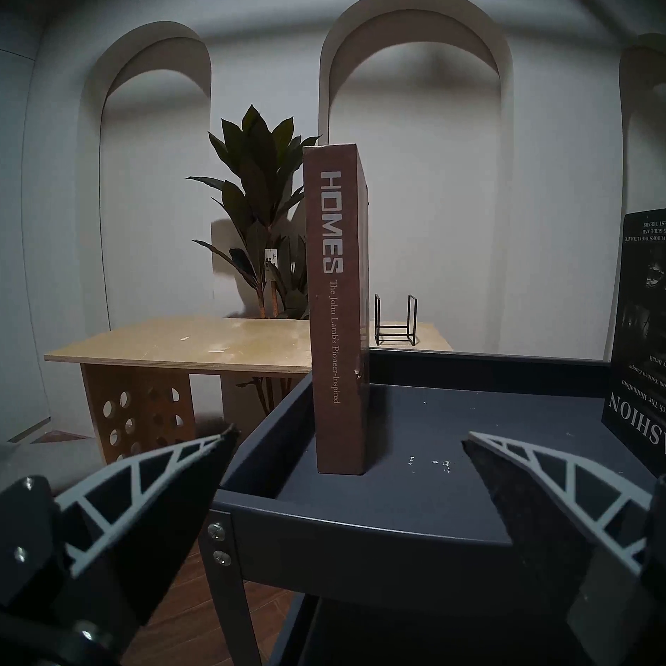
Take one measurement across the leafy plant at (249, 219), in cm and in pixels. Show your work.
Physical size ≈ 64.2 cm
Endpoints: (246, 282), (256, 109)
Size in the image = √((256 − 246)² + (282 − 109)²) = 173 px
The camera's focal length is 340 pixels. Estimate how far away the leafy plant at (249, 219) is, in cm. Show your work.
Depth = focal length × physical size ÷ size in the image = 340 × 64.2 ÷ 173 = 126.2 cm
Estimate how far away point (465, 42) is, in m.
1.354
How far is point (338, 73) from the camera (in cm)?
144.8
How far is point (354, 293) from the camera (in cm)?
26.5
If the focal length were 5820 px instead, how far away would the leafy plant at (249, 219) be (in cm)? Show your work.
Depth = focal length × physical size ÷ size in the image = 5820 × 64.2 ÷ 173 = 2159.8 cm
